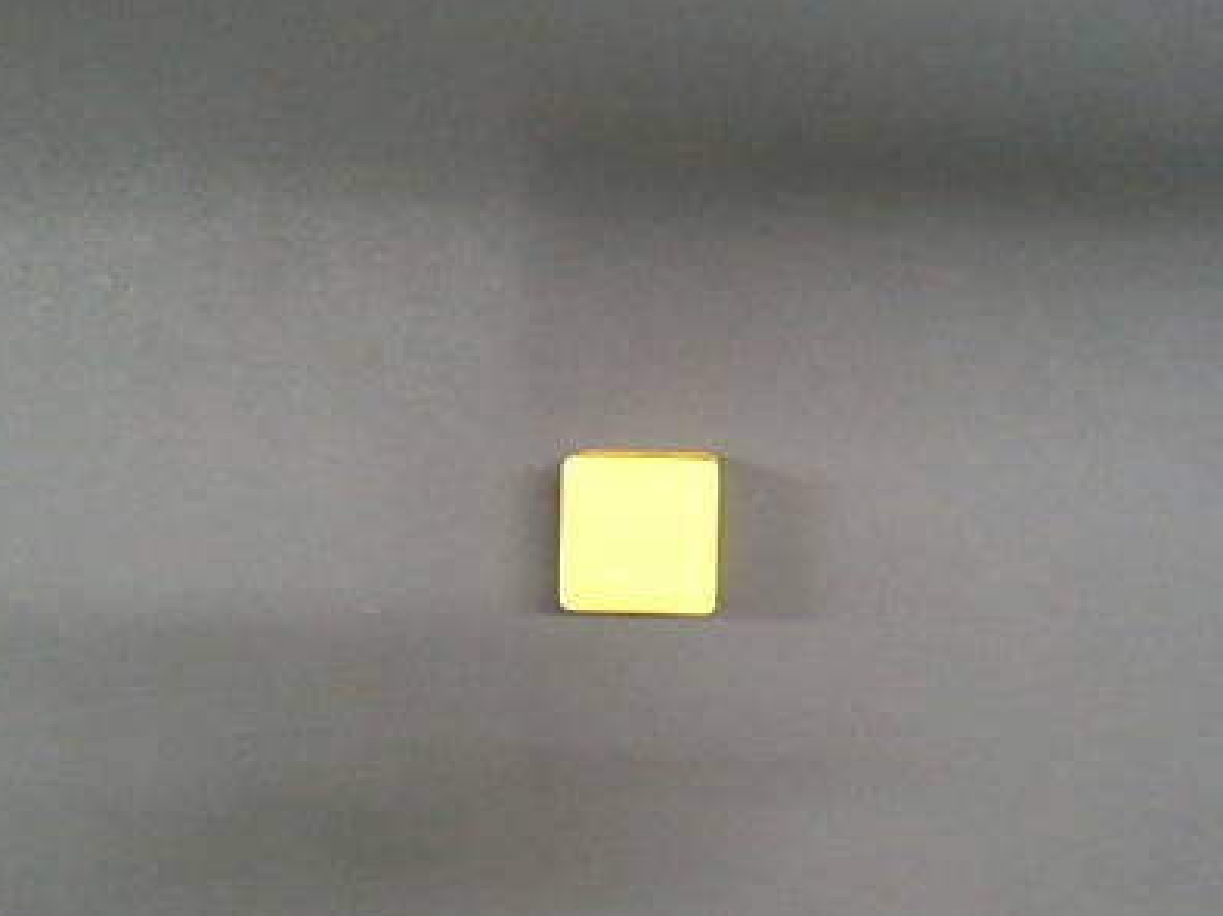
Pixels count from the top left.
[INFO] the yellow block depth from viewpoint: 381 mm
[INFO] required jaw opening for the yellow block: 49 mm
